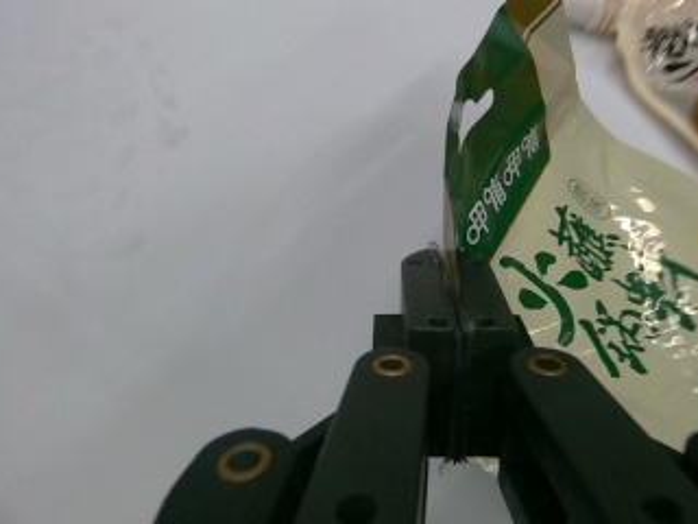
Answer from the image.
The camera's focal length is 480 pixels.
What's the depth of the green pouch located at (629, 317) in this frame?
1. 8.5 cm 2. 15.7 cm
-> 2. 15.7 cm
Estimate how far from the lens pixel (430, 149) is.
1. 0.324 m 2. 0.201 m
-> 2. 0.201 m
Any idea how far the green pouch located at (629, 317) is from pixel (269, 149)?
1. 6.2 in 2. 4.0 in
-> 1. 6.2 in
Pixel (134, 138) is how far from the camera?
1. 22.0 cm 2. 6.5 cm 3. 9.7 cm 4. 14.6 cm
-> 1. 22.0 cm
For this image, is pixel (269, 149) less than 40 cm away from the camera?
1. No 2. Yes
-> 2. Yes
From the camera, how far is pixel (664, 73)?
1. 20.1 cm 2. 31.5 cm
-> 1. 20.1 cm
